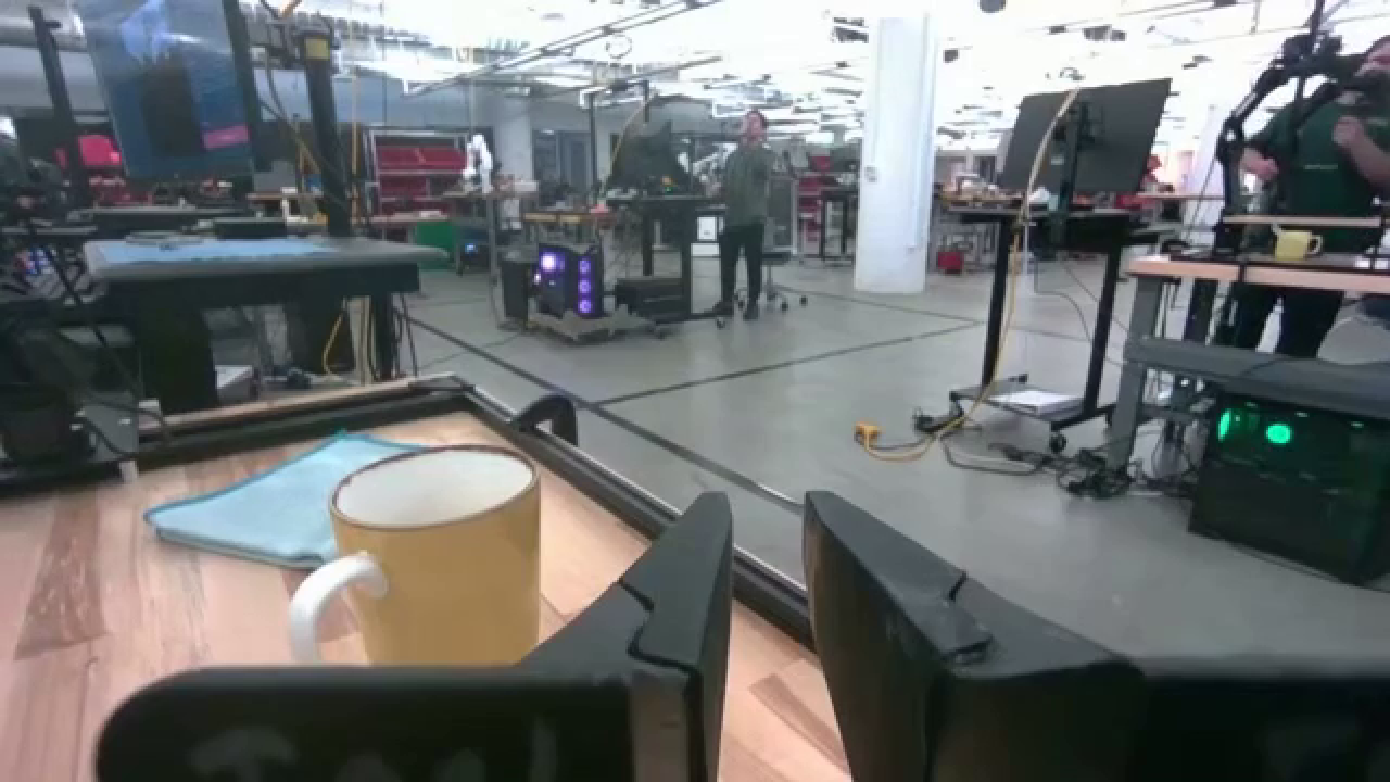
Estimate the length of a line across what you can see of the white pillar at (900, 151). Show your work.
True span ≈ 50.7 cm
Opposite edges: (863, 149), (934, 153)
Span in the image = √((934 − 863)² + (153 − 149)²) = 71 px
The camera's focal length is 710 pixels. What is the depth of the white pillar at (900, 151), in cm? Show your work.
Depth = focal length × true span / span in the image = 710 × 50.7 / 71 = 507.0 cm
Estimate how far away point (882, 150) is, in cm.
508.8
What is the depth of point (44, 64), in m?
3.208
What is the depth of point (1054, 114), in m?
2.915
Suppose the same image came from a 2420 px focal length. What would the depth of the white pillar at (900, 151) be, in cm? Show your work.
Depth = focal length × true span / span in the image = 2420 × 50.7 / 71 = 1728.1 cm
